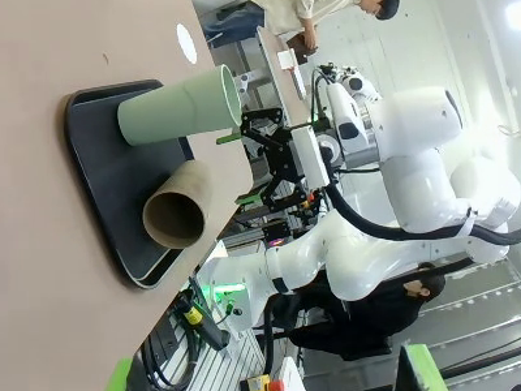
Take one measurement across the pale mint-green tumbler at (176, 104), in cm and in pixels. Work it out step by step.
Real size ≈ 7.0 cm
Endpoints: (170, 85), (187, 135)
Apparent size = √((187 - 170)² + (135 - 85)²) = 53 px
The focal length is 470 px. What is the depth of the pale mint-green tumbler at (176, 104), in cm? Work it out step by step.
Depth = focal length × real size / apparent size = 470 × 7.0 / 53 = 62.1 cm
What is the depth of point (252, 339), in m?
1.289
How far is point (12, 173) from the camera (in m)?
0.413
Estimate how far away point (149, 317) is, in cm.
57.9
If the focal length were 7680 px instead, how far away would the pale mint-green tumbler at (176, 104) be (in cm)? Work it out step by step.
Depth = focal length × real size / apparent size = 7680 × 7.0 / 53 = 1014.3 cm
